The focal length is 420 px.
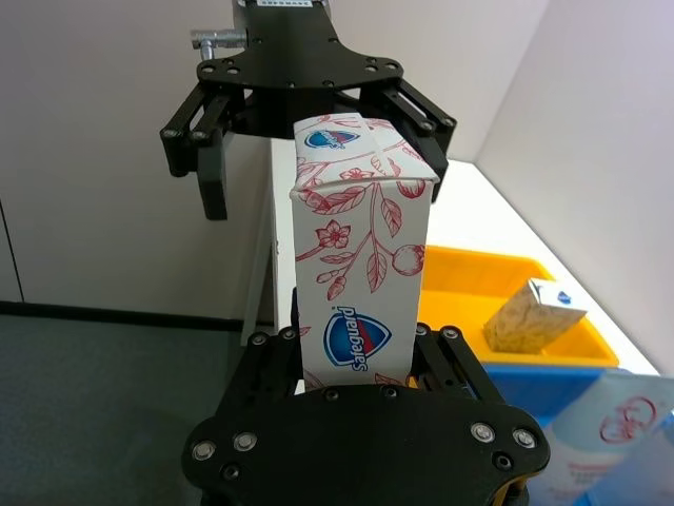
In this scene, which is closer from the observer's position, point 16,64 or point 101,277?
point 16,64

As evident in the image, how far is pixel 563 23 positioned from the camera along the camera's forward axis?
764 millimetres

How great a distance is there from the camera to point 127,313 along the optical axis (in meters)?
1.192

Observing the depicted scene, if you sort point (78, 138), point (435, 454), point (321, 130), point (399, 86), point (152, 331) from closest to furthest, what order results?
1. point (435, 454)
2. point (321, 130)
3. point (399, 86)
4. point (78, 138)
5. point (152, 331)

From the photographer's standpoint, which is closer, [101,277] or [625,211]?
[625,211]

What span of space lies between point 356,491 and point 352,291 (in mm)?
51

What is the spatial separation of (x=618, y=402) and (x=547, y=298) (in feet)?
0.598

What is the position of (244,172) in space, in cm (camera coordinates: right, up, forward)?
(-21.6, 18.2, 95.1)

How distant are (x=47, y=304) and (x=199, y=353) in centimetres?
44.1

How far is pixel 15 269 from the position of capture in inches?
41.60

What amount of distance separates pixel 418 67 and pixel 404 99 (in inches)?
30.39

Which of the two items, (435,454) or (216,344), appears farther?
(216,344)

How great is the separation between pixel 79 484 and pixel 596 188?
1.156m

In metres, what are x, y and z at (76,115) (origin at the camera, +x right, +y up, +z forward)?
(-0.533, 0.277, 0.833)

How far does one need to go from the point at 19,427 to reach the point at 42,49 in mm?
814

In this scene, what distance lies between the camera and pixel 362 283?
0.394ft

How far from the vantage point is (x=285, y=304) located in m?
0.477

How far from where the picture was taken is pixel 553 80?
0.781 metres

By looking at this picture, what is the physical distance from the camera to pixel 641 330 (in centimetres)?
58.3

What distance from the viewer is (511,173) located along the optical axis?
2.905 feet

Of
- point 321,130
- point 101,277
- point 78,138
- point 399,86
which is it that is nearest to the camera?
point 321,130

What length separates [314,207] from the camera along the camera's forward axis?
10.6 centimetres

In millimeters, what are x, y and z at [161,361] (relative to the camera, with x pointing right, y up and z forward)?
(-487, -301, 1131)
